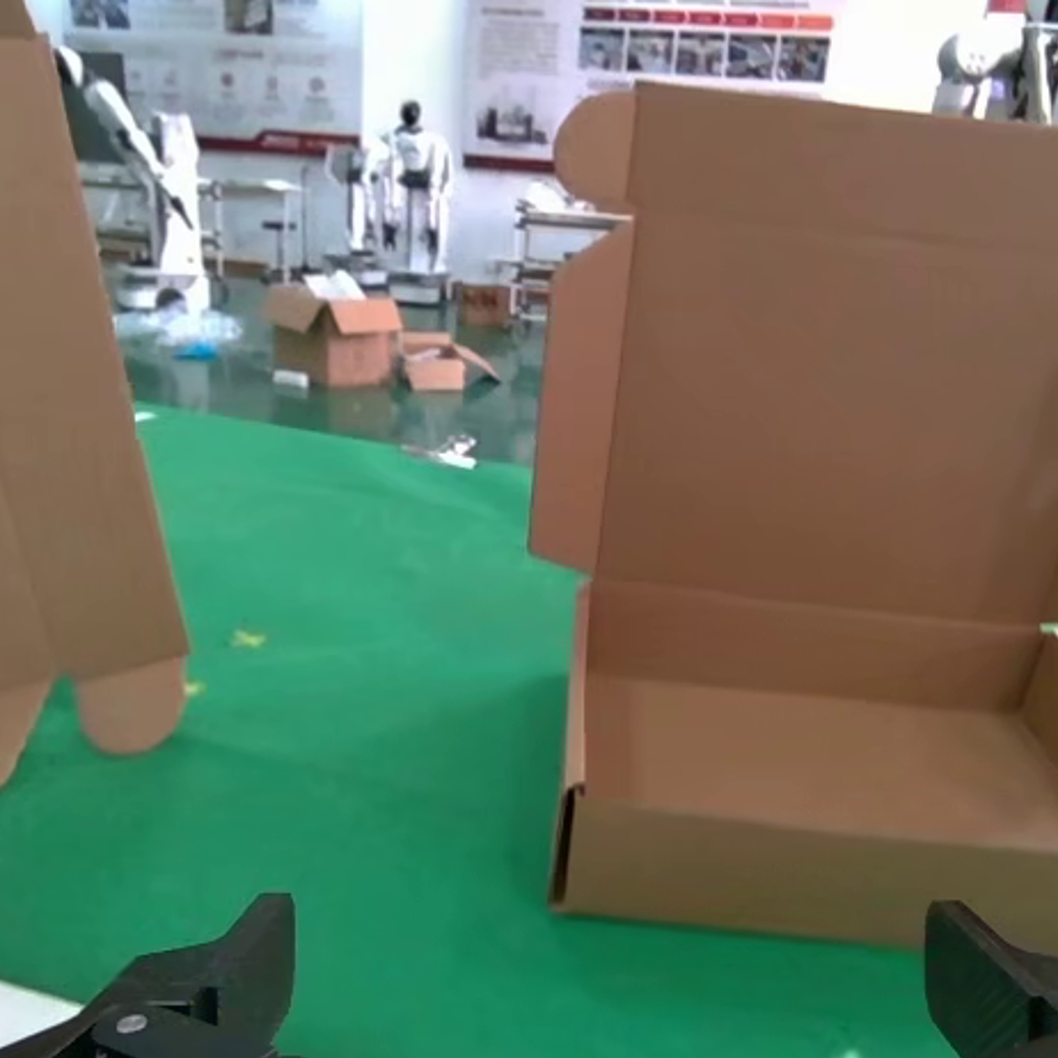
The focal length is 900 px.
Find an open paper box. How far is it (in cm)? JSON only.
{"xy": [908, 690], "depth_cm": 45.1}
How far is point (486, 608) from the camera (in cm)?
51.7
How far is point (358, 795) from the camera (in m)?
0.350
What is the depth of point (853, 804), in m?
0.377
